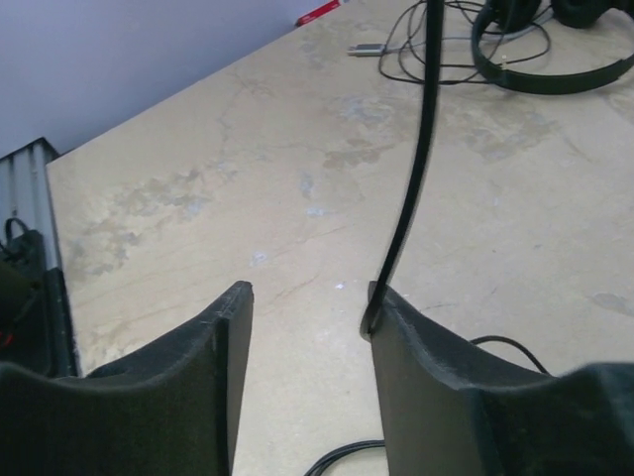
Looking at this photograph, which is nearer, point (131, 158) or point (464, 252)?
point (464, 252)

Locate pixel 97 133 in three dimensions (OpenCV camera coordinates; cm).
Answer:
(-32.9, -15.7, 64.2)

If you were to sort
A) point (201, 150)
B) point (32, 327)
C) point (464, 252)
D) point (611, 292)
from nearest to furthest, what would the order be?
point (611, 292) → point (464, 252) → point (32, 327) → point (201, 150)

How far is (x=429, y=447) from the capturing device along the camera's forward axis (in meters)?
0.07

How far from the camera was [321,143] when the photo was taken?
46.6 cm

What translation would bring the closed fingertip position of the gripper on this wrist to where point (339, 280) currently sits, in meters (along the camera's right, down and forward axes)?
(0.021, 0.017, 0.209)

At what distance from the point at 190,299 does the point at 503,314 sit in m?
0.26

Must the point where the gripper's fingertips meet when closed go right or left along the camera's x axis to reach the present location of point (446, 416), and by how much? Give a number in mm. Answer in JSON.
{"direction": "right", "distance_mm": 22}

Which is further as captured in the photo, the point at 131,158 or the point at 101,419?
the point at 131,158

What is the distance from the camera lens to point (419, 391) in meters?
0.08

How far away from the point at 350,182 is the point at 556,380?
0.39 metres

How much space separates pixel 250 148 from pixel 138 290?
0.20 m

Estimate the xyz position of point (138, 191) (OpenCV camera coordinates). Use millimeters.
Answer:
(-206, -53, 494)

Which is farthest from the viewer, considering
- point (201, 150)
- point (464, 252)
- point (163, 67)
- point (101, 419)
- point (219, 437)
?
point (163, 67)

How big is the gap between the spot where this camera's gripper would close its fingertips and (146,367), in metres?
0.08

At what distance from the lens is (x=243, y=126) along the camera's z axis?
51.9 cm

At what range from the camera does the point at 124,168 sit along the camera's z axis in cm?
53.0

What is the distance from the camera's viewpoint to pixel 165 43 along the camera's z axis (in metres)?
0.60

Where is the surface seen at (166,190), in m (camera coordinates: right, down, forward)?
(-0.169, -0.053, 0.483)

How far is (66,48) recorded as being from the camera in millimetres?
552

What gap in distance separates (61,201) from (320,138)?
32.6 cm

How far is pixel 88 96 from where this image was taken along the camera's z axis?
1.977 feet

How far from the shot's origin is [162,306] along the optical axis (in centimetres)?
38.6

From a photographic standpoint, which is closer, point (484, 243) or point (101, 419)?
point (101, 419)

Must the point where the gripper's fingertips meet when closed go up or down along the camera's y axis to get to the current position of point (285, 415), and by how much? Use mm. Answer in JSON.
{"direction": "down", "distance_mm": 108}

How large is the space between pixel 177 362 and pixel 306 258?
0.30m

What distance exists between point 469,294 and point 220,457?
26.5 centimetres
